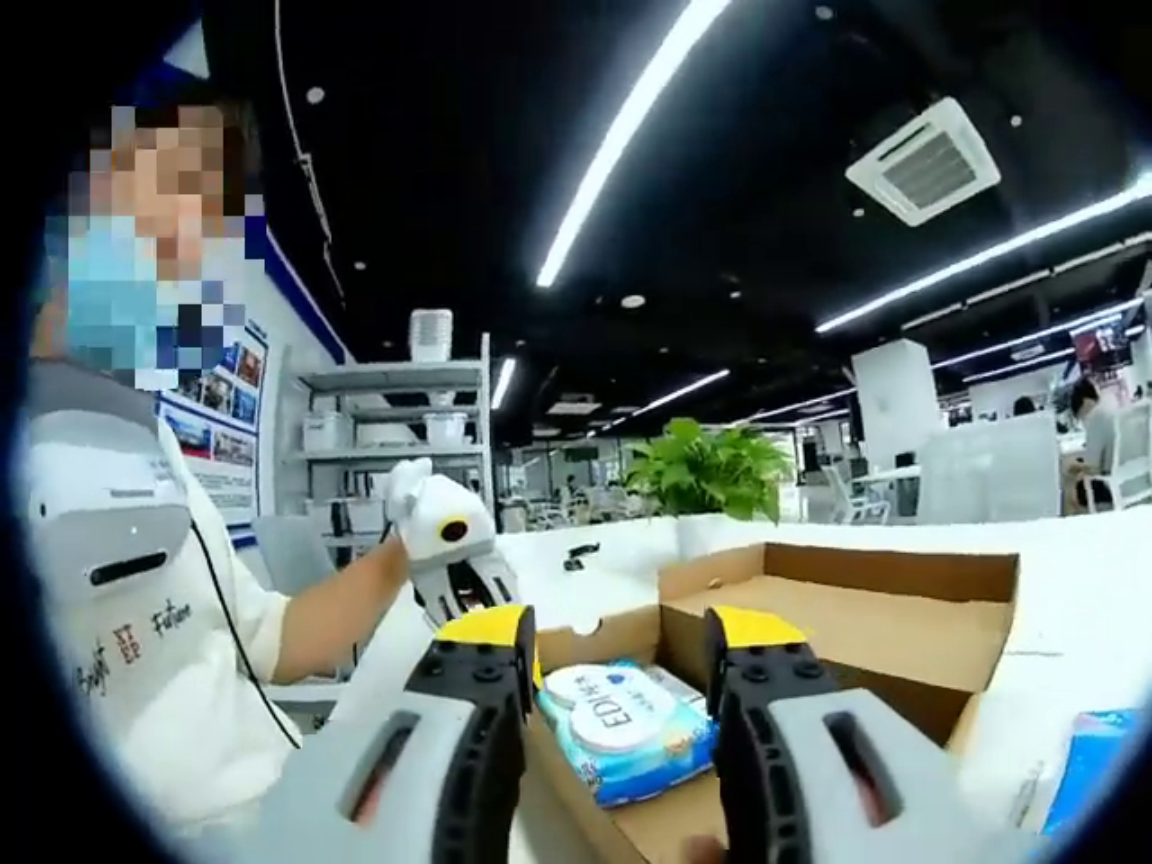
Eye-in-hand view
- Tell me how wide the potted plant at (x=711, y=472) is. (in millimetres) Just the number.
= 167
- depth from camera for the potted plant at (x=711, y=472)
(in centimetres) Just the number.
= 73.5
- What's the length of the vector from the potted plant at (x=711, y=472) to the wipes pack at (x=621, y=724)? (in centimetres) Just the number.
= 59.6
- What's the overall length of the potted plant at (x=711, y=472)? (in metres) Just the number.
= 0.348
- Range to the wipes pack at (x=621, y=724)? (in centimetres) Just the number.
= 18.4
